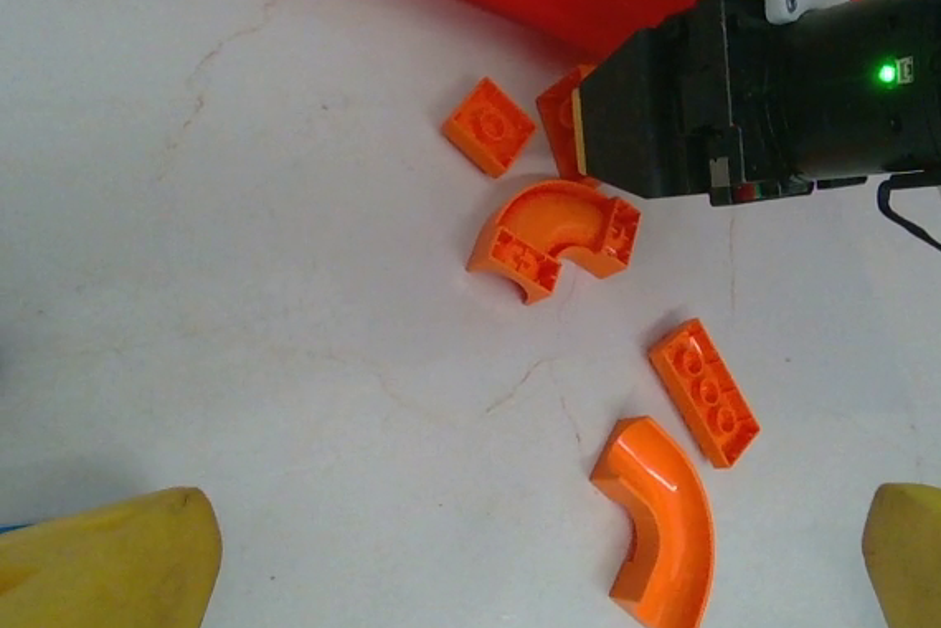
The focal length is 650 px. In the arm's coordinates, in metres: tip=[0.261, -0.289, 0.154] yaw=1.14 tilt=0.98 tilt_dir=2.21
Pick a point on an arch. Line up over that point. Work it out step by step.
Arch: at (661, 528)
Where the gripper would land: (284, 527)
Error right in the picture: about 0.143 m
Error up in the picture: about 0.000 m
Picture right, in the arm's axes = (cos(yaw), sin(yaw)) = (cos(1.14), sin(1.14)) = (0.418, 0.909)
Picture up, in the arm's axes = (-sin(yaw), cos(yaw)) = (-0.909, 0.418)
Move = error right * picture right + error up * picture up = 0.143 * (0.418, 0.909) + 0.000 * (-0.909, 0.418) = (0.060, 0.130) m
Goal = tip + move = (0.261, -0.289) + (0.060, 0.130) = (0.321, -0.159) m
Length of the move = sqrt(0.060^2 + 0.130^2) = 0.143 m
Lined up before moving (within 0.02 m)? 0.143 >= 0.02, so no
